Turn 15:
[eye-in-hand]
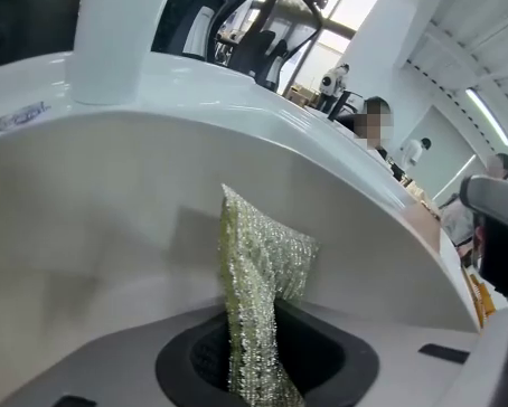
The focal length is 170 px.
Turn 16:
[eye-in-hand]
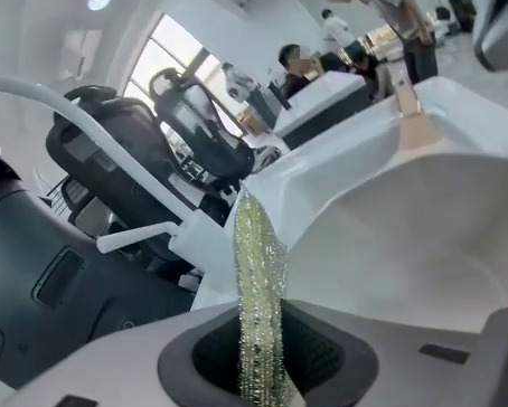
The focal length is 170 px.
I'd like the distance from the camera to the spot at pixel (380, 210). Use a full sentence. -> From the viewpoint of this photo, the spot at pixel (380, 210) is 17.6 centimeters away.
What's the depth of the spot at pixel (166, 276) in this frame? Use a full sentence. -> The spot at pixel (166, 276) lies at roughly 56.1 centimeters from the camera.
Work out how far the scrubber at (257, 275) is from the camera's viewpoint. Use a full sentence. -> The scrubber at (257, 275) has a depth from the camera of 7.5 centimeters.
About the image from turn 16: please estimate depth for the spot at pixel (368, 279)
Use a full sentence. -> The camera is separated from the spot at pixel (368, 279) by 17.9 centimeters.
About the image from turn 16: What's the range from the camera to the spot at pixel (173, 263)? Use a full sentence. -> Measured from the camera, the spot at pixel (173, 263) is 53.0 centimeters away.
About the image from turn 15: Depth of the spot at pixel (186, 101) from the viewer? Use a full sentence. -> The spot at pixel (186, 101) lies at roughly 13.8 centimeters from the camera.
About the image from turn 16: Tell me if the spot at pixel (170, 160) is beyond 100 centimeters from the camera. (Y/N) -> N.
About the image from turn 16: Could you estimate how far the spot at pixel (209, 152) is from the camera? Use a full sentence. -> Looking through the camera, the spot at pixel (209, 152) is about 101.9 centimeters away.
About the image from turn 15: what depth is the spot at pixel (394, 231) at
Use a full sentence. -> The distance from the camera to the spot at pixel (394, 231) is 9.8 centimeters.
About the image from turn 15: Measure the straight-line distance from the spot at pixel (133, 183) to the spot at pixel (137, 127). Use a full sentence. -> As the crow flies, the spot at pixel (133, 183) to the spot at pixel (137, 127) is 3.5 centimeters.
